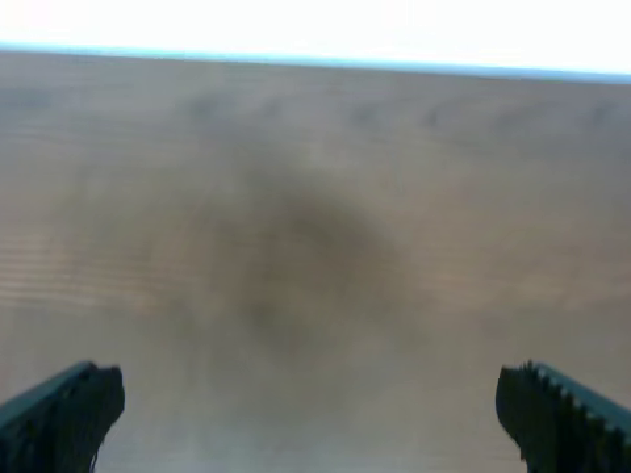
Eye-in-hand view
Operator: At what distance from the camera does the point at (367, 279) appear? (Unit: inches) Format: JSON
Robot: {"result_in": 17.4}
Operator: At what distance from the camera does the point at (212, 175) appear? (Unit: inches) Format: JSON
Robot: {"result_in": 19.0}
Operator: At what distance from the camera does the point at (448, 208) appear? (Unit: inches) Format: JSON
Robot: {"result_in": 19.4}
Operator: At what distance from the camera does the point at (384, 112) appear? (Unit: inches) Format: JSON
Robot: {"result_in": 21.7}
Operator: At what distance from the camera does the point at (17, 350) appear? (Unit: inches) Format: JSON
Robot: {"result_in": 14.8}
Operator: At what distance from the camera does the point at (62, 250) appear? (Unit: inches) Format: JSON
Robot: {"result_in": 16.7}
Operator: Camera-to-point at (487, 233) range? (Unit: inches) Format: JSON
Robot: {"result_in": 19.0}
